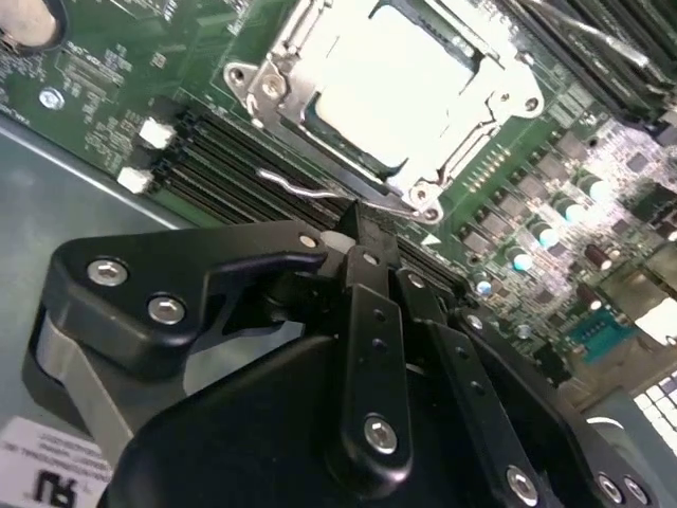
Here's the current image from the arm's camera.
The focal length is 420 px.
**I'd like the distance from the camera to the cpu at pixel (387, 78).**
5.8 in

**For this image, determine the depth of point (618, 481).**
3.3 in

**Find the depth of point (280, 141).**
6.4 in

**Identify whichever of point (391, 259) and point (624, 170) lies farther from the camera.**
point (624, 170)

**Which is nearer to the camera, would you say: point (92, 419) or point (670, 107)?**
point (92, 419)

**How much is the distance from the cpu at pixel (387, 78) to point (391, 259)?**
2.5 in

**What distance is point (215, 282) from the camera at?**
3.5 in

